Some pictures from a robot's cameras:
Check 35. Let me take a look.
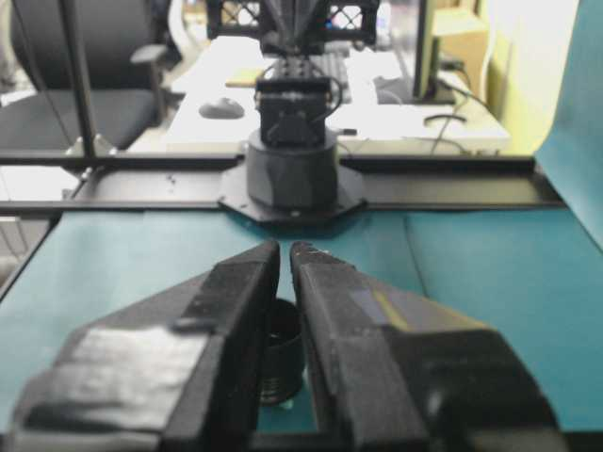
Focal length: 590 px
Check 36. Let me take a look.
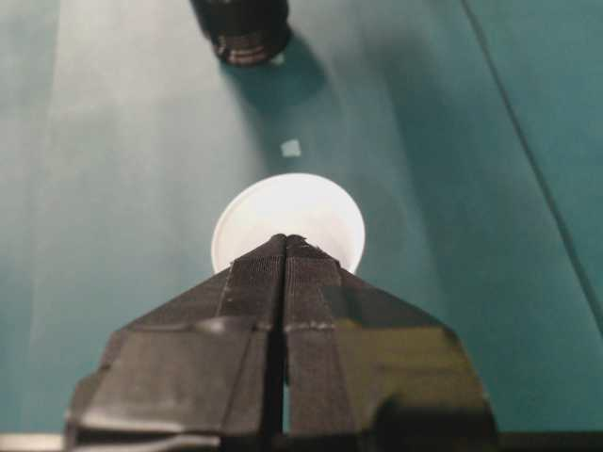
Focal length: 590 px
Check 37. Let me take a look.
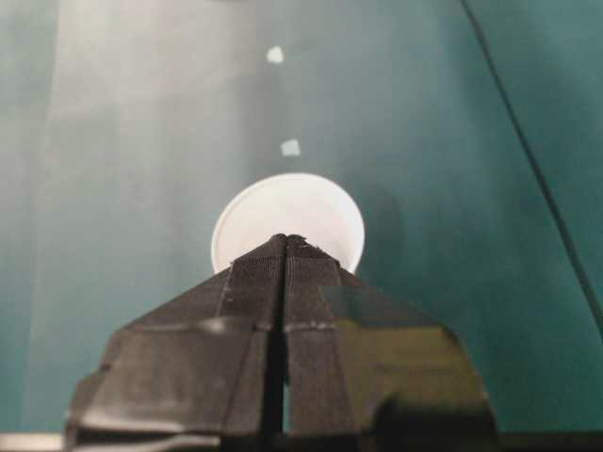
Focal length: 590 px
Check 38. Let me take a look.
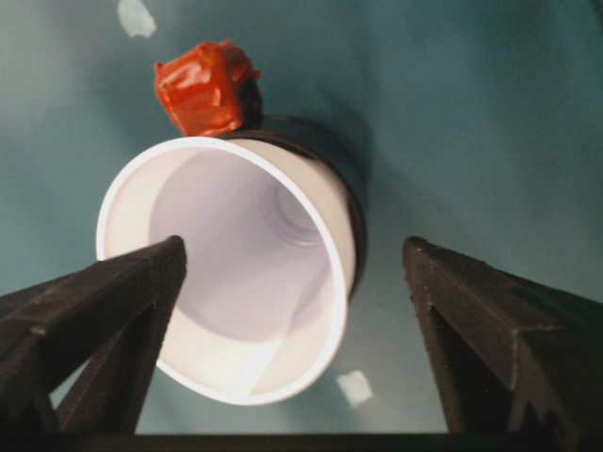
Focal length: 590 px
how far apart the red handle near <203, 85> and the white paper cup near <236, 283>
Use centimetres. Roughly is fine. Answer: 8
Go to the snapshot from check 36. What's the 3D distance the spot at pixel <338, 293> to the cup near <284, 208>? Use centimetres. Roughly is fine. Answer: 25
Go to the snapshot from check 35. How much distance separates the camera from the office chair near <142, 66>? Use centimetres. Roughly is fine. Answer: 225
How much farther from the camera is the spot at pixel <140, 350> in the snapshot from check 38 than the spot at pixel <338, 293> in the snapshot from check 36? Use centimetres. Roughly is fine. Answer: 2
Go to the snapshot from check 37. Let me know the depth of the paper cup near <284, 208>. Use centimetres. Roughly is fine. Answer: 33
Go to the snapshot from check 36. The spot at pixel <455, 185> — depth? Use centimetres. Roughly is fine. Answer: 38
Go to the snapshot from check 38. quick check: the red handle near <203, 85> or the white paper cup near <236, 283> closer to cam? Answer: red handle
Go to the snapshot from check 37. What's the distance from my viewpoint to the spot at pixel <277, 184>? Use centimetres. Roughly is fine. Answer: 32
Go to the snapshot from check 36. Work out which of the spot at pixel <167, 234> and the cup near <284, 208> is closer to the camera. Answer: cup near <284, 208>
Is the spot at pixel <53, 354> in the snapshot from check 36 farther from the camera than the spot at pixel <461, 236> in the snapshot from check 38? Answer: Yes.
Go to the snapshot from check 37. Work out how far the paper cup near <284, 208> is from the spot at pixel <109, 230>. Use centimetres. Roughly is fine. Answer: 14
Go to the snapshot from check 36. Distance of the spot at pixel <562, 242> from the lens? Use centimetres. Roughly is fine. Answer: 35
